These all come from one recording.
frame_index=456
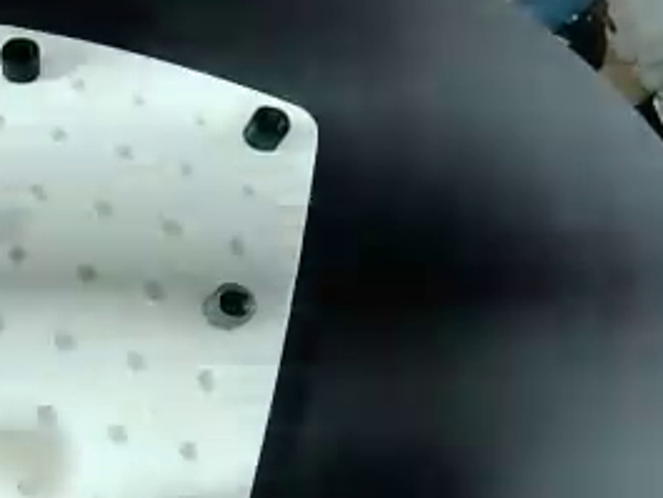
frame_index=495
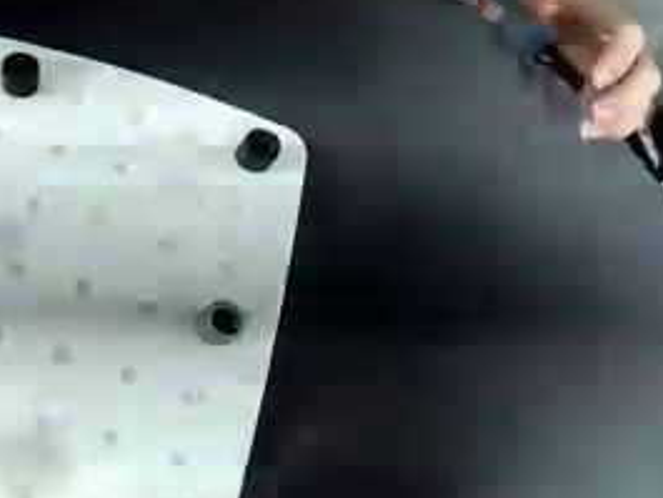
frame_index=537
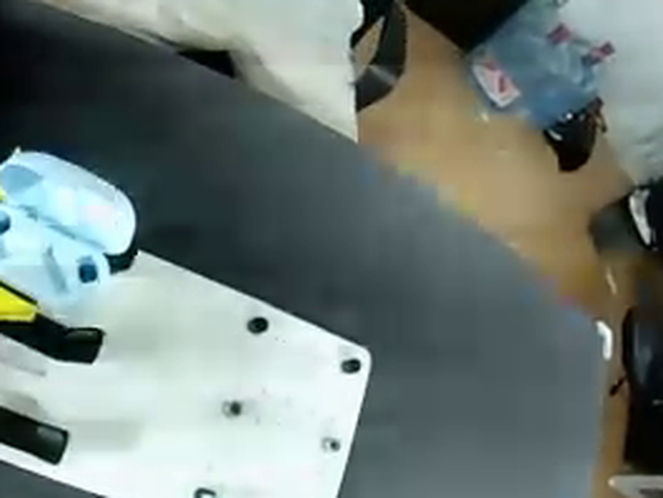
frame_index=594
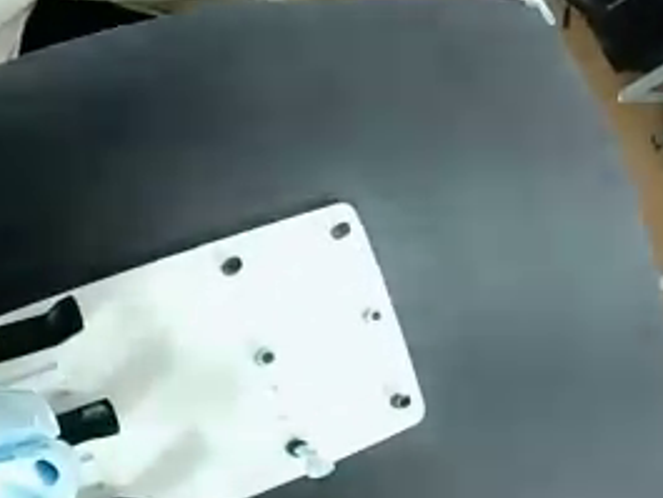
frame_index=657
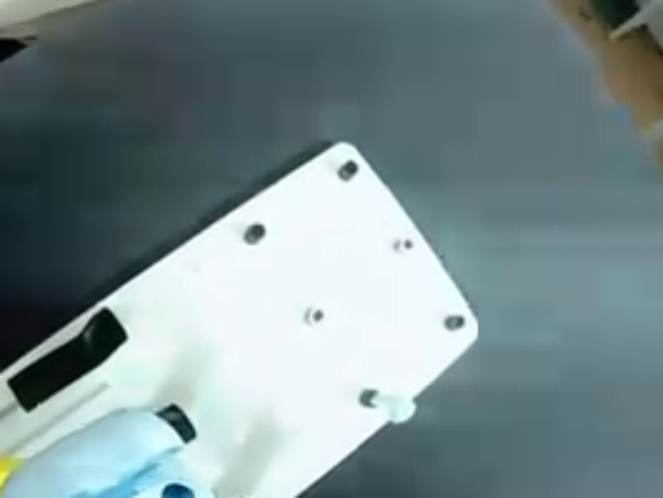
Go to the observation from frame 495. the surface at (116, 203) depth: 14.9 cm
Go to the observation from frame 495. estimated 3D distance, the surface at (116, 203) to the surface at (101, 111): 3.4 cm
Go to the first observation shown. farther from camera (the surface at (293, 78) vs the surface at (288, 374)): the surface at (293, 78)
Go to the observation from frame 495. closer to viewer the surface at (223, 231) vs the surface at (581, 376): the surface at (223, 231)
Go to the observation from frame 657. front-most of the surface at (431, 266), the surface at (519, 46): the surface at (431, 266)
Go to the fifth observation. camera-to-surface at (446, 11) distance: 46.0 cm
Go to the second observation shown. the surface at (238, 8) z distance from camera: 21.4 cm
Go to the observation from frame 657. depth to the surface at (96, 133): 31.2 cm
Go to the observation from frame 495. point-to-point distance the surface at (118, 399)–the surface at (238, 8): 17.0 cm
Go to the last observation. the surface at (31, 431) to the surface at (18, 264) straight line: 10.1 cm
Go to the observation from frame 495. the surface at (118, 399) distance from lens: 13.1 cm
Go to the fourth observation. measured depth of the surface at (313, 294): 34.8 cm
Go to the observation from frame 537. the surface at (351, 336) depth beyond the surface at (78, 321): 11.3 cm
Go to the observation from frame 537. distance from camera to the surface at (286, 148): 44.0 cm
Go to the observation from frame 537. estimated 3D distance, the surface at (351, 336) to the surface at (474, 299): 15.6 cm
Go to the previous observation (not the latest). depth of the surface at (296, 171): 37.6 cm
